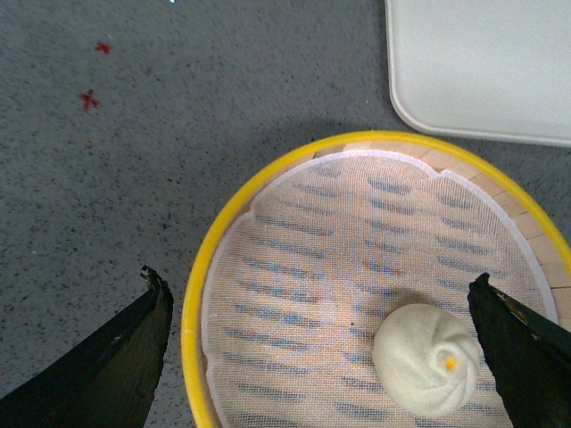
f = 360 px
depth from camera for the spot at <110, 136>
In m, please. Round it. 0.24 metres
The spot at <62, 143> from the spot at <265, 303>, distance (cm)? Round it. 17 centimetres
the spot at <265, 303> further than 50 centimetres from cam No
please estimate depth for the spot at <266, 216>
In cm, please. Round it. 21 centimetres
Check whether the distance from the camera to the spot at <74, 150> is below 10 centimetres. No
